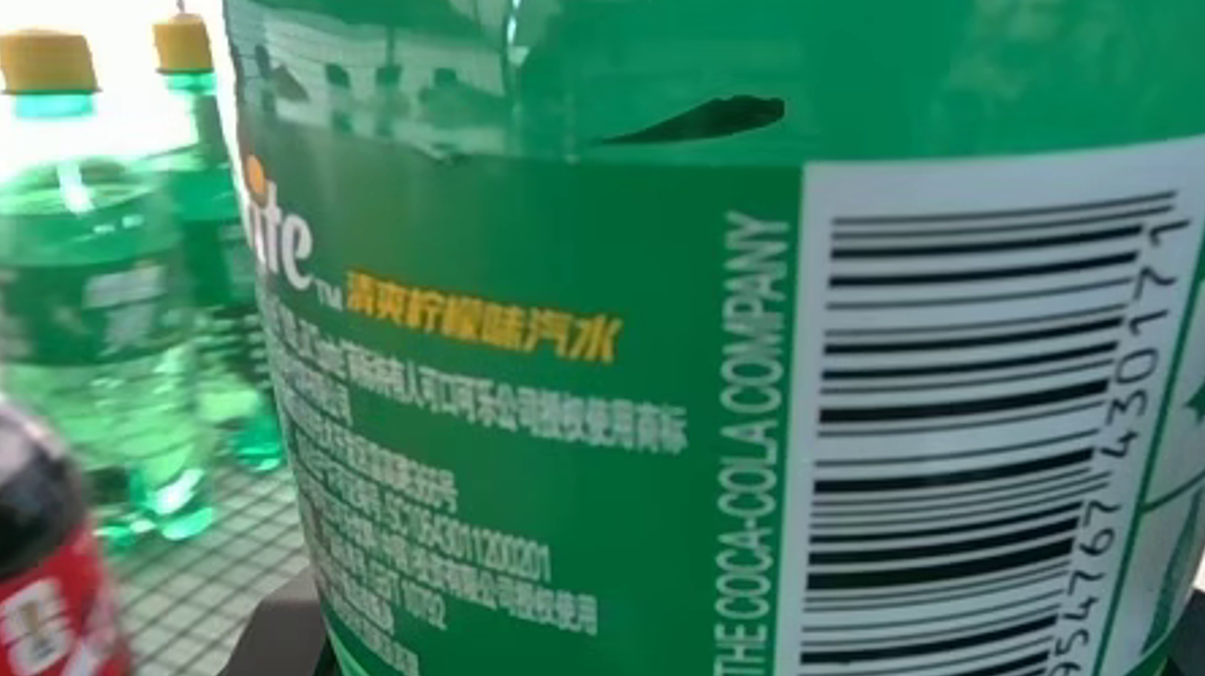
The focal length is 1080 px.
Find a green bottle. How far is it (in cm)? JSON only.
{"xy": [237, 405], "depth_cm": 38.0}
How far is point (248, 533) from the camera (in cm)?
36.0
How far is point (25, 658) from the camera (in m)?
0.18
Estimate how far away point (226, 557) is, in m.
0.35
